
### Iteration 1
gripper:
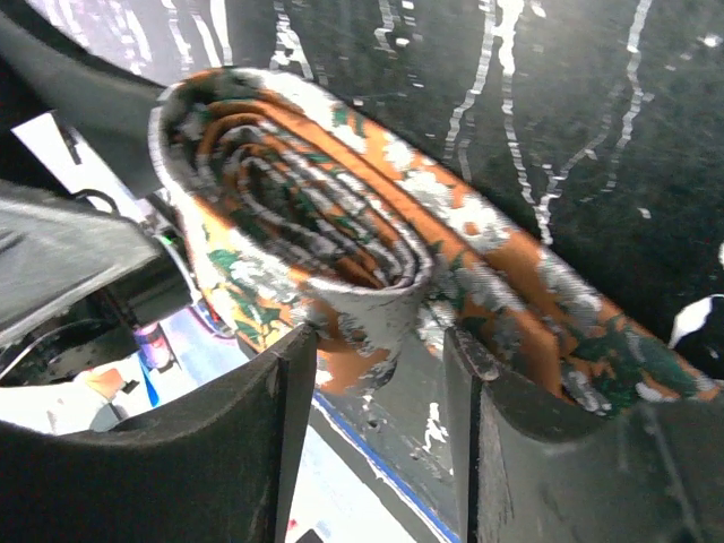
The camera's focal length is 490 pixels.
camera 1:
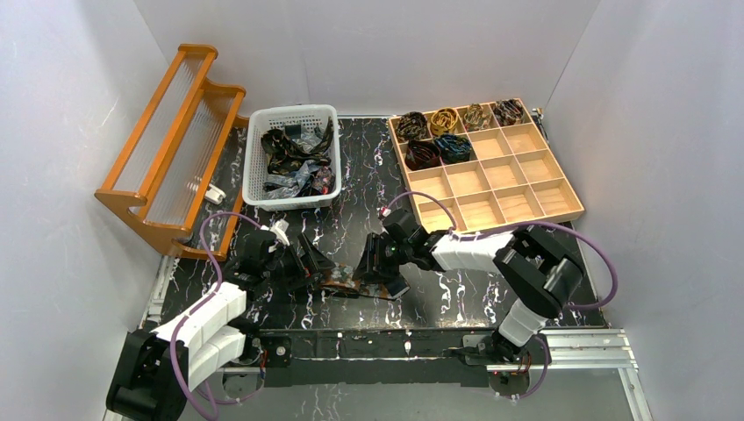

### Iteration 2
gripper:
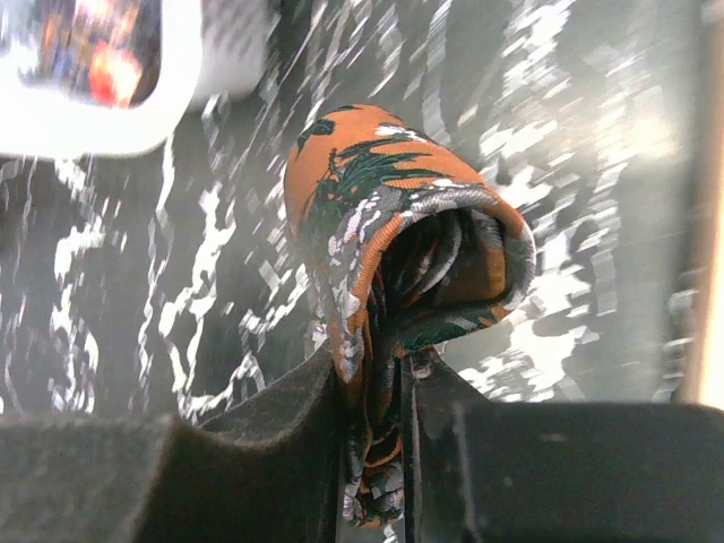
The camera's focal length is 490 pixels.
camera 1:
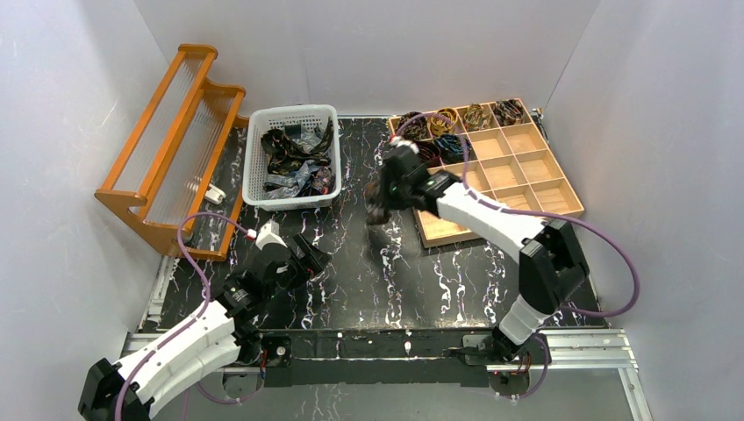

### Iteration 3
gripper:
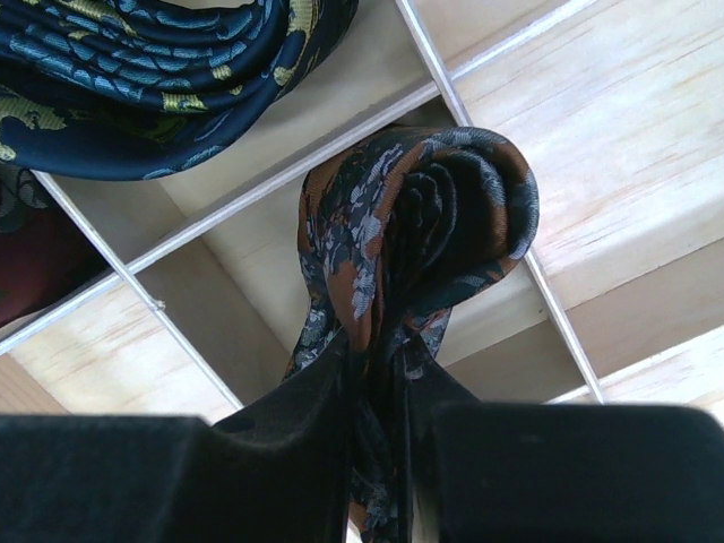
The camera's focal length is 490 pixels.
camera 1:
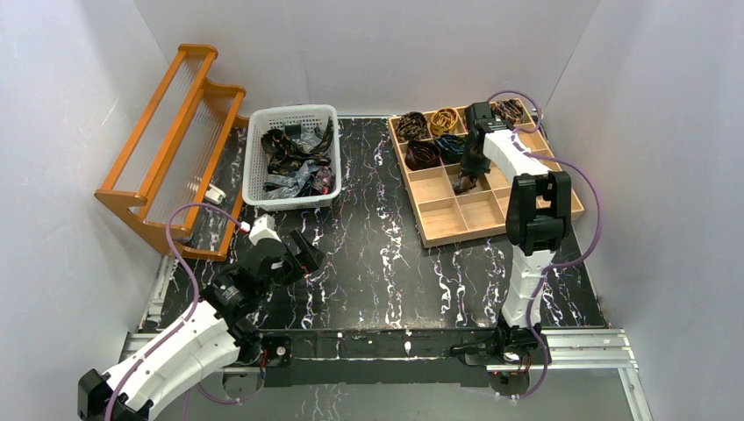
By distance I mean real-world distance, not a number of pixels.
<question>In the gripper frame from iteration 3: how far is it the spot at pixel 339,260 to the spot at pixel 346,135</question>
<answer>roughly 0.037 metres</answer>
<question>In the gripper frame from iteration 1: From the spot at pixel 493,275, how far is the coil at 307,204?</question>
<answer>Looks like 0.070 metres.</answer>
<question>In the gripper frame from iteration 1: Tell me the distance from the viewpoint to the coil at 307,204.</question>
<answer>I'd say 0.169 metres.</answer>
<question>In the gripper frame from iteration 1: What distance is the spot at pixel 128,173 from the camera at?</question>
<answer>Roughly 0.240 metres.</answer>
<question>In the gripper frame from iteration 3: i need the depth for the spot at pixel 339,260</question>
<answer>The spot at pixel 339,260 sits about 0.119 metres away.</answer>
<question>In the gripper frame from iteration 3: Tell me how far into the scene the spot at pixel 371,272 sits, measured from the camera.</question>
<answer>0.109 metres.</answer>
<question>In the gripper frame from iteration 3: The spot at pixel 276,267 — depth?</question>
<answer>Looks like 0.199 metres.</answer>
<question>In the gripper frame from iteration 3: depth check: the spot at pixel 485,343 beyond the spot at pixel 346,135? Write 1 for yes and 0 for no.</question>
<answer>1</answer>
